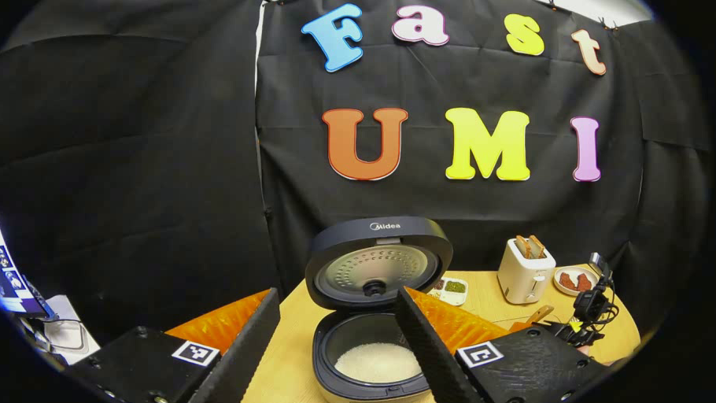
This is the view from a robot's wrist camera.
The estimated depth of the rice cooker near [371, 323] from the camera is 42.5 cm.
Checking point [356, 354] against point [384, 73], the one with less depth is point [356, 354].
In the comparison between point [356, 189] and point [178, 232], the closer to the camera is point [178, 232].
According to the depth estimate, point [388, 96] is 83.4 cm from the camera.
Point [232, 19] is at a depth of 63.0 cm.
